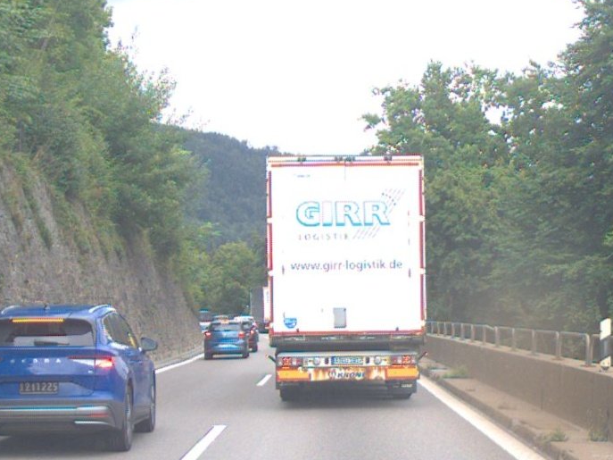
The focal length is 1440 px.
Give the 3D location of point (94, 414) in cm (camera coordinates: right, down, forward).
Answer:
(-215, 179, 1466)

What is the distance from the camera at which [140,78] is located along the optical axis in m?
49.2

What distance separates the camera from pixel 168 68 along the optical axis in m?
53.2

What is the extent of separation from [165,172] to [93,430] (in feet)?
124

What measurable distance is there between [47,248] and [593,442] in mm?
22469

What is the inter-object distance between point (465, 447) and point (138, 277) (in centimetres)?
3758

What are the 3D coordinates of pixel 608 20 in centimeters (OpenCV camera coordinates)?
(1162, -768, 5545)

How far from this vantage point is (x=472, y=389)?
25.7m

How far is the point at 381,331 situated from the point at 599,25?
36240 millimetres

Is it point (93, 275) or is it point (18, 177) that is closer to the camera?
point (18, 177)

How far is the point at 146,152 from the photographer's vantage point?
49.9 metres

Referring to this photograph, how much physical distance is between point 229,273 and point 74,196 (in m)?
20.2

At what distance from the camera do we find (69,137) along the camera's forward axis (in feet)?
130

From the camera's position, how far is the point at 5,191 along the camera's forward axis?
108 ft

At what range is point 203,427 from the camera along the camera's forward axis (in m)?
19.7

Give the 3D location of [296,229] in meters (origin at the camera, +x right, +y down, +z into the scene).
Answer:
(-0.15, -0.01, 22.63)

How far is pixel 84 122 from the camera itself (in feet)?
137

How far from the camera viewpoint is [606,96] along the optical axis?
5482 cm

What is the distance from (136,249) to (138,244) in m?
0.19
